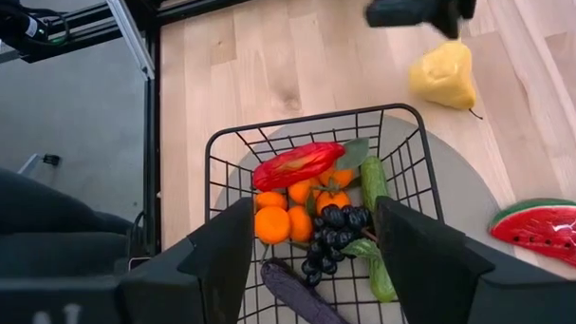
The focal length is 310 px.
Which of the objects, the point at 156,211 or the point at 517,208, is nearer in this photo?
the point at 517,208

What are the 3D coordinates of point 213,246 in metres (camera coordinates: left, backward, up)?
(0.017, -0.066, -0.019)

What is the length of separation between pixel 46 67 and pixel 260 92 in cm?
218.0

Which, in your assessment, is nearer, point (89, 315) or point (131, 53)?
point (89, 315)

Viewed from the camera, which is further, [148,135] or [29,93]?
[29,93]

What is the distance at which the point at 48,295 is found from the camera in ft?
0.107

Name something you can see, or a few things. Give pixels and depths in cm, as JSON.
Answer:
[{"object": "cucumber", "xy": [372, 181], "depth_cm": 37.5}, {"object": "watermelon slice", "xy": [545, 229], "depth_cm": 33.9}, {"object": "purple eggplant", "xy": [291, 284], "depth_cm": 37.0}, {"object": "red chili", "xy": [298, 165], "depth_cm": 35.5}]

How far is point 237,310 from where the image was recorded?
0.085 meters

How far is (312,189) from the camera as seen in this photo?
0.374 meters

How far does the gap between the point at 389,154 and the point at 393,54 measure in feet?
0.543

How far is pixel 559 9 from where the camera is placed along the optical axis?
0.418 metres

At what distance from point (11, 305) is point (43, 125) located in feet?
7.682

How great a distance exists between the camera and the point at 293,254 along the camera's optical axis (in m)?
0.411

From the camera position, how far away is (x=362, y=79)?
0.454 metres

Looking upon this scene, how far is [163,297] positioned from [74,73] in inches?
91.74

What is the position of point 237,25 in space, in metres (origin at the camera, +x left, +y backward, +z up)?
(0.089, -0.526, 0.241)

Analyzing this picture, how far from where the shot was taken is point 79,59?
6.175 feet

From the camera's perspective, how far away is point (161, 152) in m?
0.504
